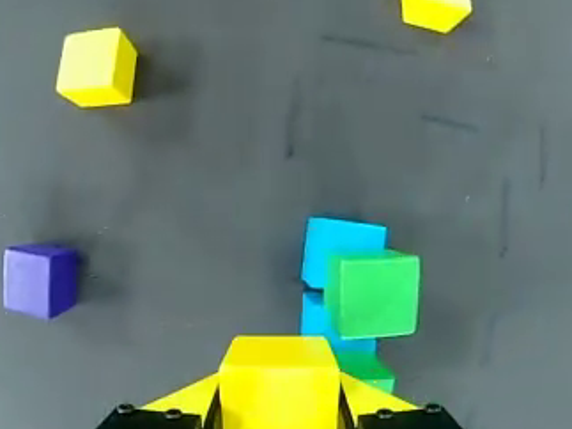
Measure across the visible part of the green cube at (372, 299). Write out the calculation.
Real span ≈ 3.1 cm
Endpoints: (372, 252), (372, 337)
Apparent span = 337 - 252 = 85 px
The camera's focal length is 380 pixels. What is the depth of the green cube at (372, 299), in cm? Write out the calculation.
Depth = focal length * real span / apparent span = 380 * 3.1 / 85 = 13.9 cm
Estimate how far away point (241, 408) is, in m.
0.084
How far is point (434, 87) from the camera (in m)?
0.182
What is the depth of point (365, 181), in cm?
18.3
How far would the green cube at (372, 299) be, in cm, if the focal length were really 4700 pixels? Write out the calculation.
Depth = focal length * real span / apparent span = 4700 * 3.1 / 85 = 171.4 cm
